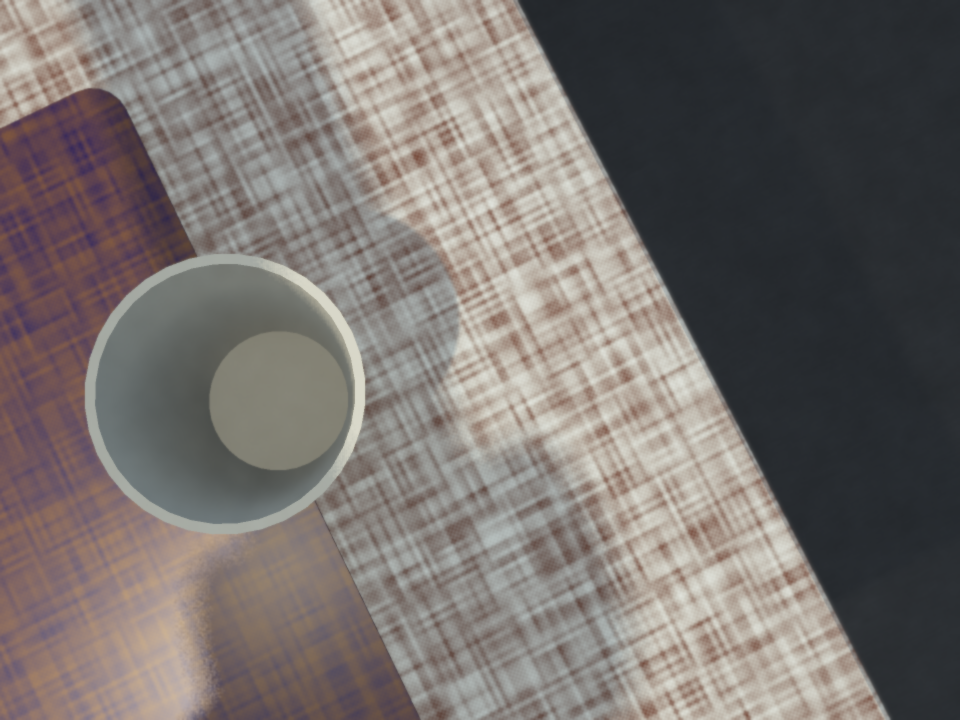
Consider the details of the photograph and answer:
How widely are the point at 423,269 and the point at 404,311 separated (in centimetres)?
1.7

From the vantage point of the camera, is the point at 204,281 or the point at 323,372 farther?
the point at 323,372

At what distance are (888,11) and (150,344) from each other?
4.071 ft

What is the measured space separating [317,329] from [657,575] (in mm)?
155

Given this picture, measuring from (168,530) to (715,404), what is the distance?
0.209 meters

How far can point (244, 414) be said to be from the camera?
39.9 cm

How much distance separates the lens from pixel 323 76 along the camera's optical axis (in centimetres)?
41.3

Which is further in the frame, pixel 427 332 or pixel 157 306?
pixel 427 332

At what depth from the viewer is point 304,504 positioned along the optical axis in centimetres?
31.3

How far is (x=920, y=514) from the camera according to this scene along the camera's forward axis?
1296 millimetres

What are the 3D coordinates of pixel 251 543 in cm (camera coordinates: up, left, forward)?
(-6.8, 8.5, 40.0)

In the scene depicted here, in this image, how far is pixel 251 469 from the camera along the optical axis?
39.1cm

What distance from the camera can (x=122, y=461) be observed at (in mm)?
319

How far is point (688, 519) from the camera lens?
40.2 cm

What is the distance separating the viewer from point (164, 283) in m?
0.319

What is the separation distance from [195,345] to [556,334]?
0.131 metres

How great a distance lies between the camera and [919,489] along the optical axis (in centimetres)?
129.8

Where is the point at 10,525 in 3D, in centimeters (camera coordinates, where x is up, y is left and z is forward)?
(-6.1, 17.4, 40.0)

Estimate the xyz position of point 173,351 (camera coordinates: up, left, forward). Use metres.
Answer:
(0.003, 0.102, 0.359)

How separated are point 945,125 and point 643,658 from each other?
1.131 metres
